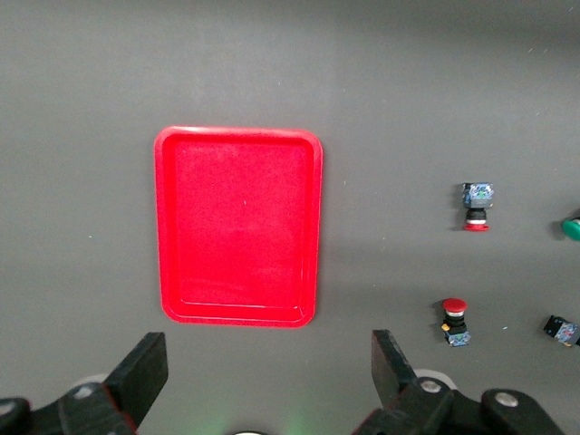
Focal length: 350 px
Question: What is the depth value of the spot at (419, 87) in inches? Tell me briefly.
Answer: From where the picture was taken, the spot at (419, 87) is about 21.6 in away.

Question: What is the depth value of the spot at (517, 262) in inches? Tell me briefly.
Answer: From where the picture was taken, the spot at (517, 262) is about 23.8 in away.

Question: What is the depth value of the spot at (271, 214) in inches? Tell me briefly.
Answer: From where the picture was taken, the spot at (271, 214) is about 23.5 in away.

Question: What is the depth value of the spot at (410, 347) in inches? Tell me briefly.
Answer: From where the picture was taken, the spot at (410, 347) is about 25.3 in away.

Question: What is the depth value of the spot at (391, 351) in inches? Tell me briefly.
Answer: From where the picture was taken, the spot at (391, 351) is about 5.1 in away.

